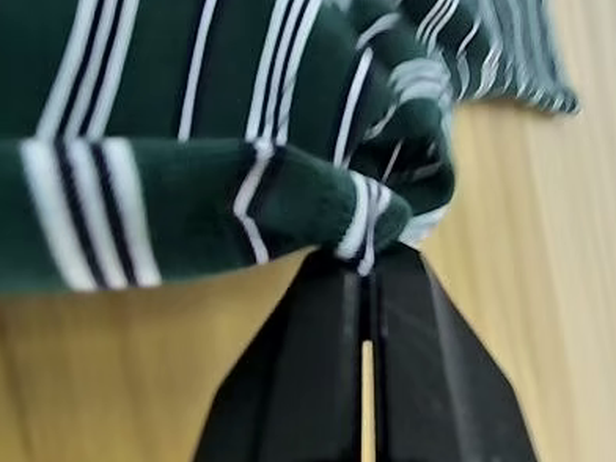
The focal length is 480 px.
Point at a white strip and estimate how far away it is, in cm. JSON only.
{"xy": [41, 170], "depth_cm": 7.1}
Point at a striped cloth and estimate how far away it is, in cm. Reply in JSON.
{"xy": [129, 46], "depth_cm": 8.9}
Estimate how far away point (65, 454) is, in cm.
8.7
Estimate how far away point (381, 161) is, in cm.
13.6
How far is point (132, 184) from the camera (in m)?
0.08
